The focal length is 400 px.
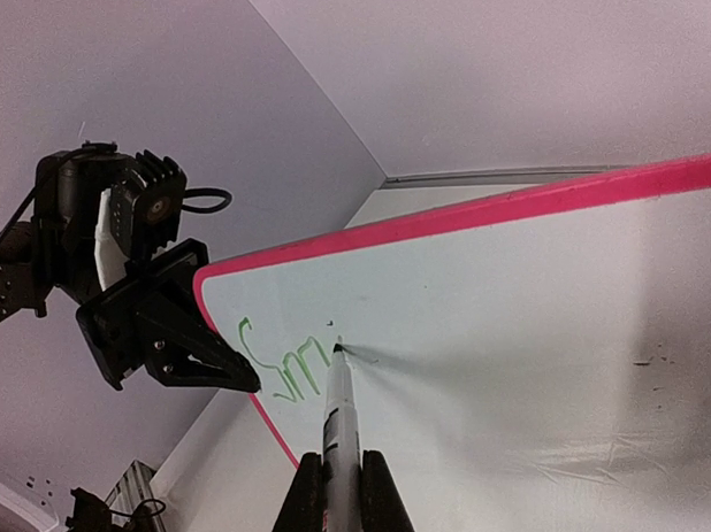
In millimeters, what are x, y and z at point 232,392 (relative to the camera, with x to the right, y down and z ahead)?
(-199, 207, 604)

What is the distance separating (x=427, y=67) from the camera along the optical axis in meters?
0.534

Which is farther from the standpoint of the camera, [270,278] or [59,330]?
[59,330]

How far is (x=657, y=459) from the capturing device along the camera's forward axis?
0.085m

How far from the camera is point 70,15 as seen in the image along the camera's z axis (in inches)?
16.80

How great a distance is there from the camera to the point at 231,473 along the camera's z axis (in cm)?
47.4

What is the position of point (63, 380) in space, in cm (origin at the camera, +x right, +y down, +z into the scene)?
(-46.2, 18.3, 49.3)

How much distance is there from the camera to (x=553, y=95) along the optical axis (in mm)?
436

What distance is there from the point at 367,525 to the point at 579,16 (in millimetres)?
484

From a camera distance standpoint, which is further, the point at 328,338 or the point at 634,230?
the point at 328,338

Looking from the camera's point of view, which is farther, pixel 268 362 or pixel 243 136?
pixel 243 136

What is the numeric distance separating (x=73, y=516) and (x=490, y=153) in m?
0.790

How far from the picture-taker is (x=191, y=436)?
588mm

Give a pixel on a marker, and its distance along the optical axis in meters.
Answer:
(336, 409), 0.112 meters

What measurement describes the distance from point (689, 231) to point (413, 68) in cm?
57.5

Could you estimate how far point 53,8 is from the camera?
0.405 metres

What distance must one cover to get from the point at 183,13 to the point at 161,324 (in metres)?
0.610

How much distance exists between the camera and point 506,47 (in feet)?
1.399
